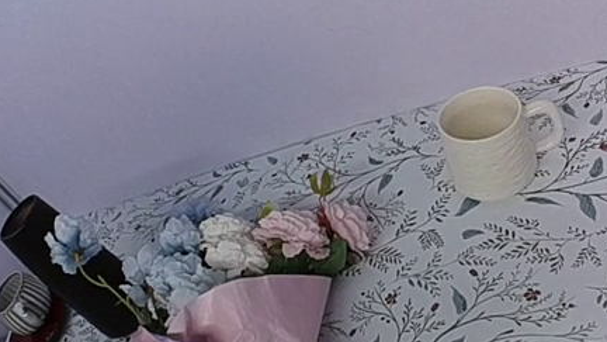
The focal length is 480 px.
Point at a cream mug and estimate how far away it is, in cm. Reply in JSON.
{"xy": [491, 149], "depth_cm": 44.9}
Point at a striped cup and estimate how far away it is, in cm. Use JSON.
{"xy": [23, 297], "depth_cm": 60.9}
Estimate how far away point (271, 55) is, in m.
0.61
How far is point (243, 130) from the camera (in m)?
0.70
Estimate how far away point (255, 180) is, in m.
0.70
